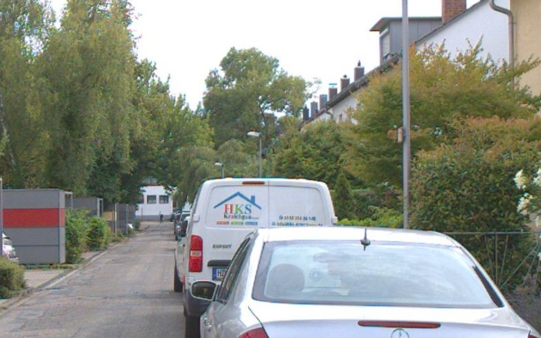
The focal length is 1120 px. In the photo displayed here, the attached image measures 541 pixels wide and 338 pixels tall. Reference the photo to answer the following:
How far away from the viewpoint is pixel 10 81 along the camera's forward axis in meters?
49.4

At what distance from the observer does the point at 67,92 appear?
48831 mm

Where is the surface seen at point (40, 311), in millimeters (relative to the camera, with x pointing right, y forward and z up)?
(-3941, 18967, -2323)

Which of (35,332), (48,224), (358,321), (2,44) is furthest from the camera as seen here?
(2,44)

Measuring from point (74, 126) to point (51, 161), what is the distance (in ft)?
6.06

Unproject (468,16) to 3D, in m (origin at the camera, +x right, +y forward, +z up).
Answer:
(6.01, 35.04, 4.44)

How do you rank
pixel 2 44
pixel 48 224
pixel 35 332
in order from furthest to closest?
pixel 2 44 → pixel 48 224 → pixel 35 332

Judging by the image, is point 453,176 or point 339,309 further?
point 453,176

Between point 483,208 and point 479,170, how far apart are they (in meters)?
0.51

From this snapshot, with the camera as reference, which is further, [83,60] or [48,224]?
[83,60]

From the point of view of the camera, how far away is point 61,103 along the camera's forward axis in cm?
4802

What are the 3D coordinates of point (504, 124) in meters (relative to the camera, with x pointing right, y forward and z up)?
(3.57, 17.59, 0.64)

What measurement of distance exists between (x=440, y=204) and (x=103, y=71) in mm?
34598

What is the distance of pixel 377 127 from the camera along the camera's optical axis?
19.4 meters

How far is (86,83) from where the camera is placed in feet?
159

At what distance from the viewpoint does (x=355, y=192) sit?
1144 inches

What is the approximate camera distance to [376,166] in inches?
802

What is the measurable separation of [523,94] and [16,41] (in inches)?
1225

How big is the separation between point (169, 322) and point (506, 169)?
202 inches

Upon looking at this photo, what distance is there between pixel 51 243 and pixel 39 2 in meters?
18.5

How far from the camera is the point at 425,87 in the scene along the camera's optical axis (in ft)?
60.9

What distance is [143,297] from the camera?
21.3 m
